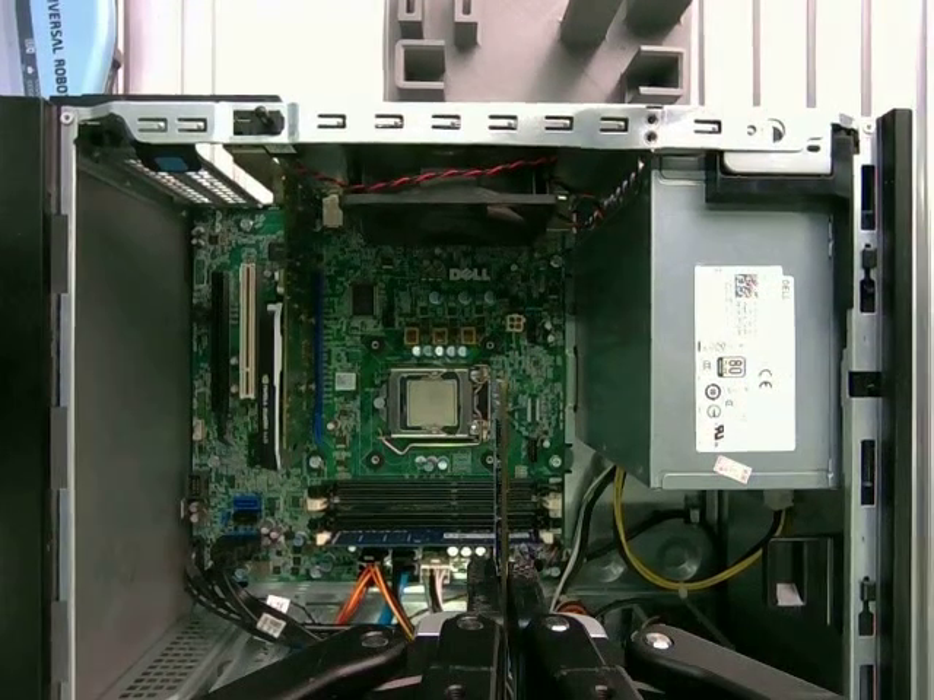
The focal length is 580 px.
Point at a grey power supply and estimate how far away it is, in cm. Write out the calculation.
Position in the image: (731, 350)
Edges: (707, 184), (707, 487)
Apparent size = 487 - 184 = 303 px
True size ~ 12.6 cm
Distance from the camera = focal length * true size / apparent size = 580 * 12.6 / 303 = 24.1 cm
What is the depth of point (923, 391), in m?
0.225
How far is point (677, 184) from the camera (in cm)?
24.0
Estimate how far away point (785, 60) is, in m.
0.397
